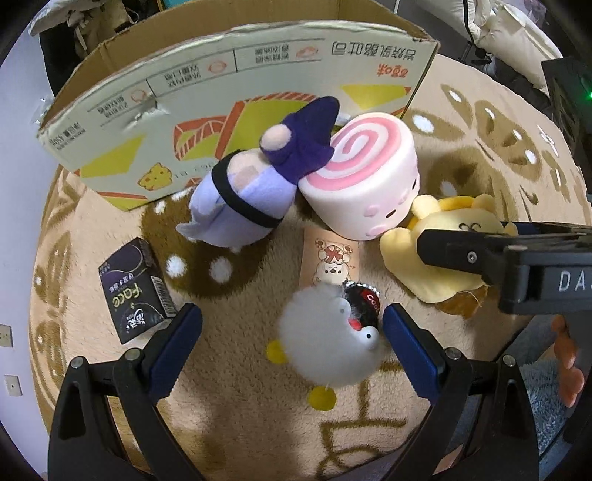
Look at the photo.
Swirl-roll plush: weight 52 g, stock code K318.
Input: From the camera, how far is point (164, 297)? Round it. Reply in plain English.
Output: I'd say 13 centimetres.
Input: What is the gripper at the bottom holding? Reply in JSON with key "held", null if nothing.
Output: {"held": null}
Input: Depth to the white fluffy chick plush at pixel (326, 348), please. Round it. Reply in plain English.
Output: 10 centimetres.
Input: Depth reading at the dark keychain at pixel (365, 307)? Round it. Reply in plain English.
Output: That's 12 centimetres.
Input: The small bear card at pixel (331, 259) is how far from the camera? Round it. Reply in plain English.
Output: 15 centimetres, roughly.
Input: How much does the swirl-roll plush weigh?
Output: 52 g
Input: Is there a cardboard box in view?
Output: Yes, there is a cardboard box at the top of the photo.
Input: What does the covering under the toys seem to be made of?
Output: It seems to be made of soft, plush fabric.
